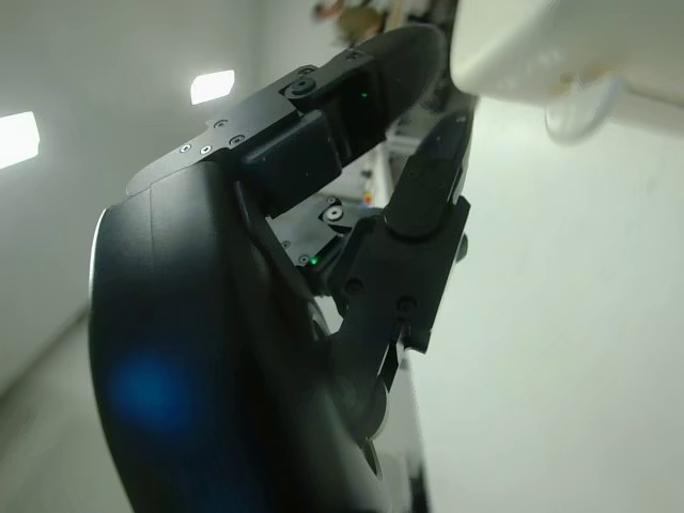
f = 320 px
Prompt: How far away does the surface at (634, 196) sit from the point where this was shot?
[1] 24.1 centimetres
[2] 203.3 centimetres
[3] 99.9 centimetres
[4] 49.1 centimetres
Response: 1

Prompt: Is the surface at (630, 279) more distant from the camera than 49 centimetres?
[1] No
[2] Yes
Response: 1

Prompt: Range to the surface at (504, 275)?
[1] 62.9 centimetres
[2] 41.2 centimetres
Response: 2

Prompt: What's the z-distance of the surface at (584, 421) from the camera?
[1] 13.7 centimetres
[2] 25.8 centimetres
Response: 2

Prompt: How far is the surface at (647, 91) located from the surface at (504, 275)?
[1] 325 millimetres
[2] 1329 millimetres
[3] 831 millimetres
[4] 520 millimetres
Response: 1

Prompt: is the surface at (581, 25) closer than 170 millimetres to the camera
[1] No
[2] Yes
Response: 2

